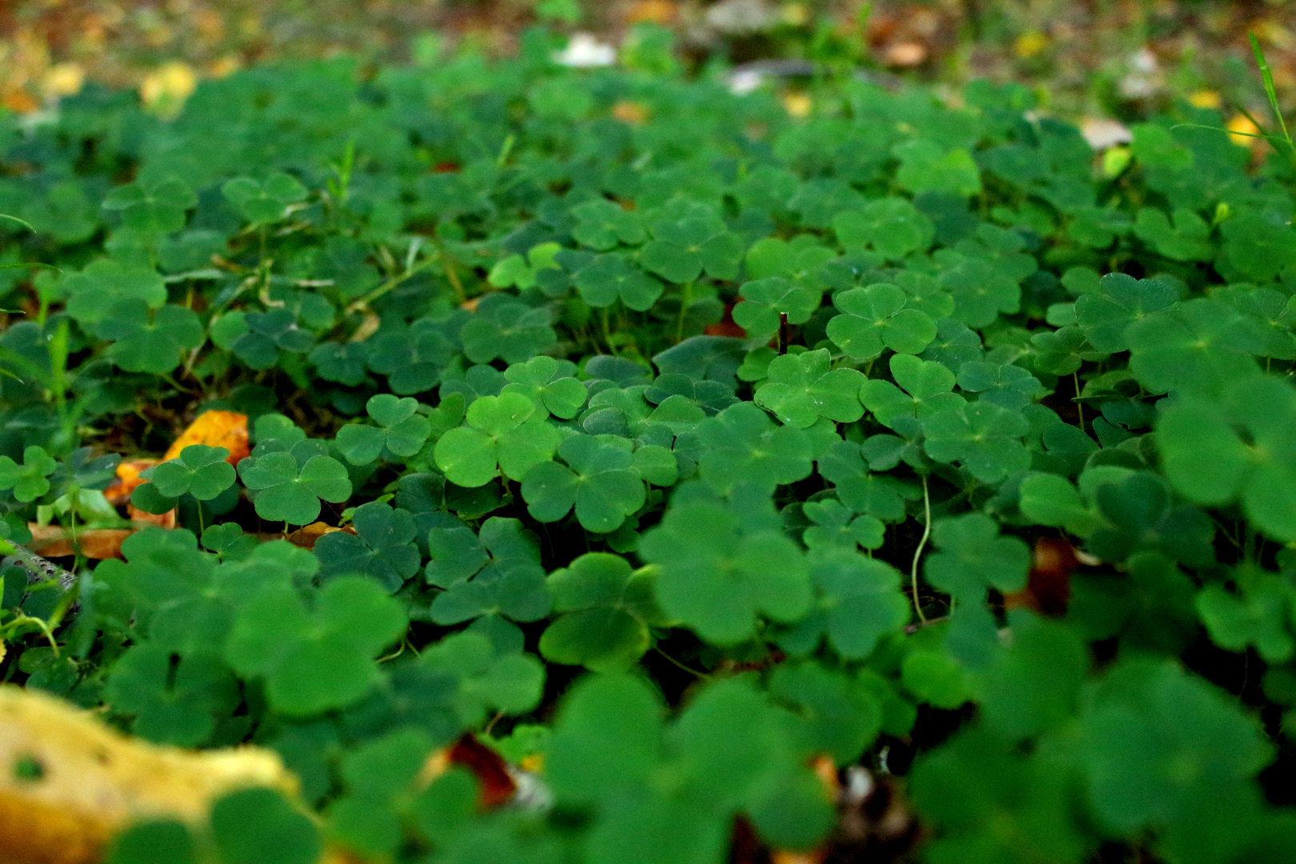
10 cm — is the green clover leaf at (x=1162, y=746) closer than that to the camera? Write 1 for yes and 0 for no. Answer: 0
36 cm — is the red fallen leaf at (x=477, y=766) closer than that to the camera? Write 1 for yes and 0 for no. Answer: 1
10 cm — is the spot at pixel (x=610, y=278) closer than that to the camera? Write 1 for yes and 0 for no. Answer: 0
